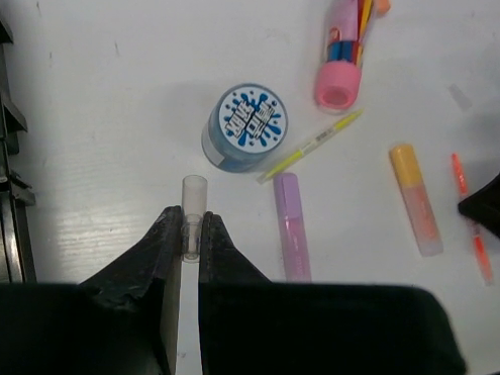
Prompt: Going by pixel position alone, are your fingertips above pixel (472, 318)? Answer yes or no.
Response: Yes

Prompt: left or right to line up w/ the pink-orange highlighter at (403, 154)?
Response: Right

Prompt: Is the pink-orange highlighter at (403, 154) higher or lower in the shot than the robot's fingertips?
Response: Higher

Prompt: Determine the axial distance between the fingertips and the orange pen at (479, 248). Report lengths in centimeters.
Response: 12.9 centimeters

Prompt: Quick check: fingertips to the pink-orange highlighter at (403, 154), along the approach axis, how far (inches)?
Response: 7.8 inches

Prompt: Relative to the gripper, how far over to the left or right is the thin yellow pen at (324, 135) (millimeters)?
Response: Right 123 millimeters

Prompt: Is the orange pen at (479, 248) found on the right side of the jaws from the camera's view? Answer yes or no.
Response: Yes

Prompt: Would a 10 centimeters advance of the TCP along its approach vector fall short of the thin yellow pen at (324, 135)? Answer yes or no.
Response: Yes

